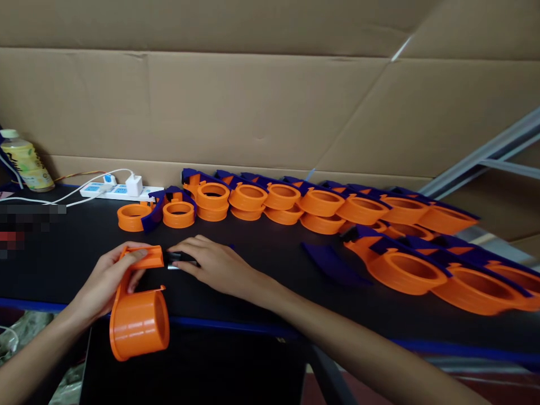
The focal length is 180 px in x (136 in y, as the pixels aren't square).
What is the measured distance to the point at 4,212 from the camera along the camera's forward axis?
0.198 metres

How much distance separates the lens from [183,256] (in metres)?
0.298

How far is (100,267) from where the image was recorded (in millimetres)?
178

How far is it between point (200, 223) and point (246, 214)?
125mm

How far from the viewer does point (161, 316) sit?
0.692 ft

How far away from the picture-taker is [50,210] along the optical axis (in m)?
0.241

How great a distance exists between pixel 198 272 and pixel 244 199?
0.235 meters

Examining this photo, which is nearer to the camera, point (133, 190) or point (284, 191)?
point (133, 190)

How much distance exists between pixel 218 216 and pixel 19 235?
40.6cm

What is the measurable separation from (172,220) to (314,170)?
1.365 ft

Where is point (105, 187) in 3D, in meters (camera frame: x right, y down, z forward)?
(-0.406, -0.052, 0.349)

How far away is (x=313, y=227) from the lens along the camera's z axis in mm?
530

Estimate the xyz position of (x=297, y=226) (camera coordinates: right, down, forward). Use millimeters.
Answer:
(61, 81, 546)

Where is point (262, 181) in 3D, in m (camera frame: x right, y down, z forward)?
(-0.018, -0.072, 0.516)

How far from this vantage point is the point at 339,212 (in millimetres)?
536

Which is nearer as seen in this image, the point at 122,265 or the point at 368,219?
the point at 122,265

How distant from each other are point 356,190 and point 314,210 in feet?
0.492

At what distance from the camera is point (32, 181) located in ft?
0.815

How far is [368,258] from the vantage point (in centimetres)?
50.5

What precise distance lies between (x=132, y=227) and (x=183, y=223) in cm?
11.7

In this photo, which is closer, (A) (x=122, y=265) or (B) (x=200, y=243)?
(A) (x=122, y=265)
